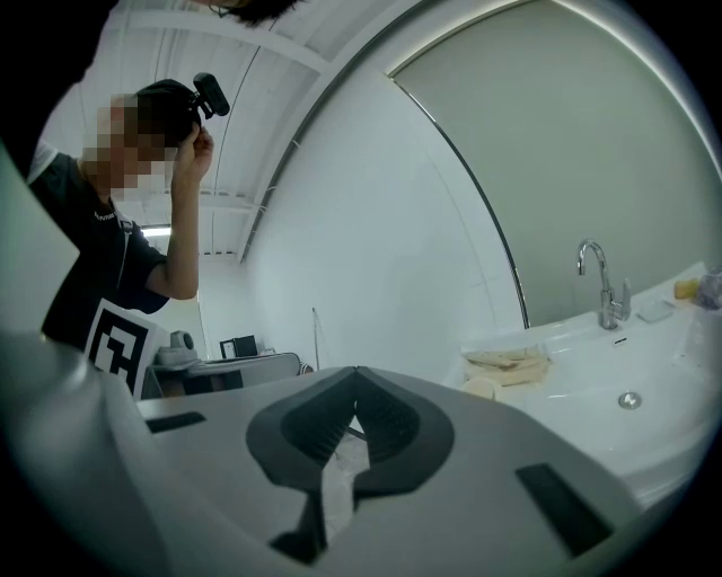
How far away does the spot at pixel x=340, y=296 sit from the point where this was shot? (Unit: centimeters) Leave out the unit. 106.5
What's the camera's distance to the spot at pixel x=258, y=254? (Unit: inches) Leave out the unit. 96.6
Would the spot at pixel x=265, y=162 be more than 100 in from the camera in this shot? No
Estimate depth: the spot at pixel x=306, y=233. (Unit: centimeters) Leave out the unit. 131.9
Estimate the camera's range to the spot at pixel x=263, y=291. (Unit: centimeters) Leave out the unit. 239.0
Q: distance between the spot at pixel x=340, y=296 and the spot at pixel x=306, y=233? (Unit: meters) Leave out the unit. 0.634
